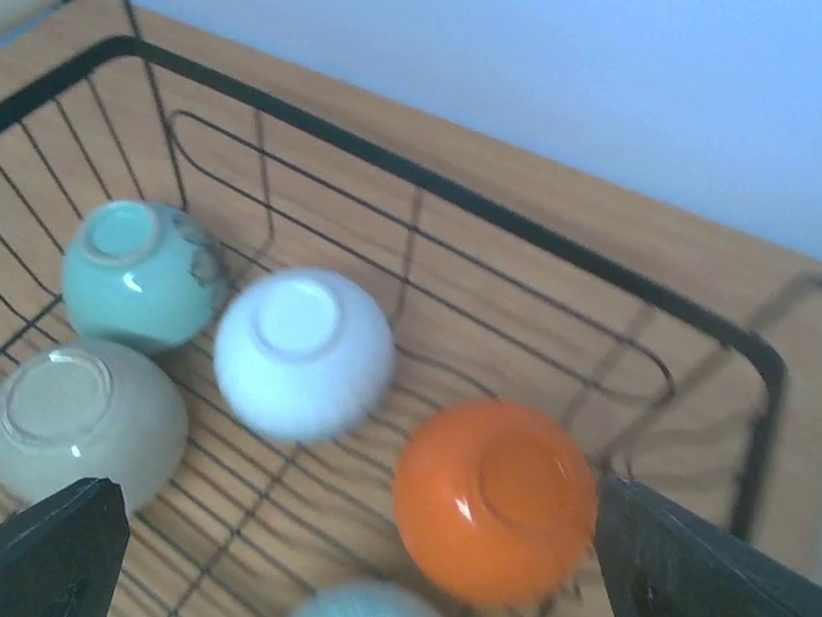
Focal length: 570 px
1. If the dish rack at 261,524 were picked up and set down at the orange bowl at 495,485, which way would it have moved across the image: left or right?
right
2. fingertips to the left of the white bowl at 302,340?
No
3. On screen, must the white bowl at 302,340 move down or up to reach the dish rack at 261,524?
down
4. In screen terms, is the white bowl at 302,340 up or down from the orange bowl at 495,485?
up
